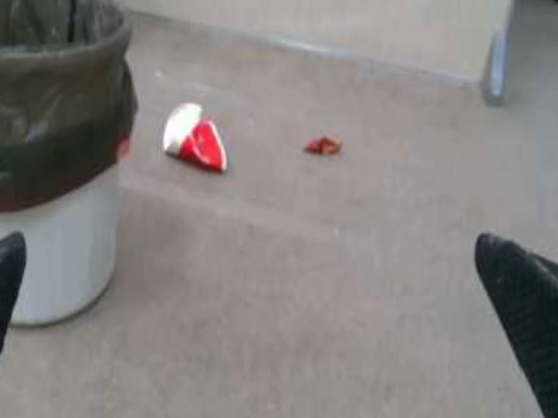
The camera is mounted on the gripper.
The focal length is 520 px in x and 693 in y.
Question: how far is the spot at pixel column 126, row 286 from the spot at pixel column 255, row 282 in real life
Answer: 17.5 centimeters

Question: how far is the spot at pixel column 110, row 244 from the spot at pixel column 254, row 415 in real life
Answer: 24.0 centimeters

Question: how far is the spot at pixel column 366, row 93 from the spot at pixel column 522, row 119 in real life
Answer: 39.0 centimeters

Question: What's the distance from my viewpoint to the spot at pixel column 255, row 282?
Answer: 71.0 centimeters

Question: For the spot at pixel column 366, row 93 and the spot at pixel column 126, row 286, whose distance to the camera is larger?
Answer: the spot at pixel column 366, row 93

